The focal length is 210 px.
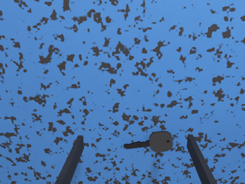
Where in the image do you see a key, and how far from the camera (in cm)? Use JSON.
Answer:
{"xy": [154, 142], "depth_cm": 24.6}

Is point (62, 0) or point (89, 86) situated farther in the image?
point (89, 86)

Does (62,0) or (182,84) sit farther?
(182,84)

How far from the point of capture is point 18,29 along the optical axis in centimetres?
21.3

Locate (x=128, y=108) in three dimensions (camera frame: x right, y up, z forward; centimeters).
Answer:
(0.6, -1.9, 23.5)

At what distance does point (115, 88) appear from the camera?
227 millimetres

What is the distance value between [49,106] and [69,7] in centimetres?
11.0

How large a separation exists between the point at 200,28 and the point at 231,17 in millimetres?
30

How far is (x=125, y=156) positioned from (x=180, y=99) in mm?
101

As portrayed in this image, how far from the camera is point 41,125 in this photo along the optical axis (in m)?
0.252

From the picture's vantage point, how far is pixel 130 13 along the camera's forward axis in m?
0.198

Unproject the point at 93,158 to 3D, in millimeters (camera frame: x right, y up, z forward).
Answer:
(-37, -84, 265)

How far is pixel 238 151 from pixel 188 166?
0.063 meters

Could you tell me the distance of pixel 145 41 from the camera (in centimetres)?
20.7

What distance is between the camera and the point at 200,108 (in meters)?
0.228

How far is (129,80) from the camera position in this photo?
22.3 centimetres

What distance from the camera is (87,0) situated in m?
0.197
